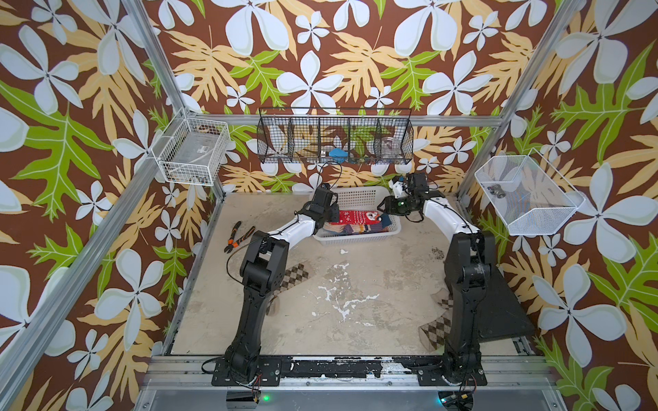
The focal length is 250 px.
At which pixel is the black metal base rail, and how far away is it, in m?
(271, 372), 0.751 m
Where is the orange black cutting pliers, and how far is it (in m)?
(251, 229), 1.074 m
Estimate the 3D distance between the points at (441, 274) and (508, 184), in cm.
40.5
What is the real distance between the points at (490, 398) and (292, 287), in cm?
68.4
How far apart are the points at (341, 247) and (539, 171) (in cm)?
70.9
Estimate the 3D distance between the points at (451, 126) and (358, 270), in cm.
66.8
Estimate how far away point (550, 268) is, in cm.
75.1
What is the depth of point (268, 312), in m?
0.87
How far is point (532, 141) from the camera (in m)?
0.83
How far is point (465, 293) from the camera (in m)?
0.60
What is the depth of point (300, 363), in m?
0.78
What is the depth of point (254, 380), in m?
0.73
